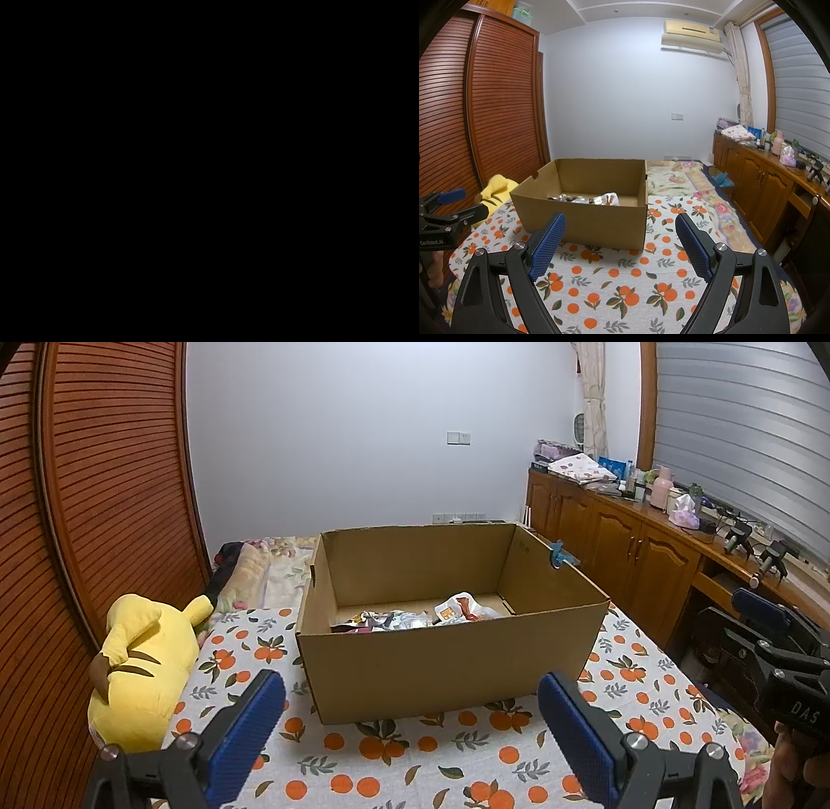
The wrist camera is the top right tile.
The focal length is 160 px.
Question: From the camera's point of view, how much farther is the point at column 723, row 215 than the packets at column 596, row 199? Give it in mm. No need to be exact.
Answer: 288 millimetres farther.

Question: From the camera's point of view, how much farther is the point at column 612, row 124 than the point at column 498, row 120? Give it in mm. No need to be exact.
Answer: 1356 millimetres farther.

Question: From the camera's point of view, how much farther is the point at column 529, row 104 than the point at column 521, row 189? Give it in mm. No need to be exact.
Answer: 755 millimetres farther.

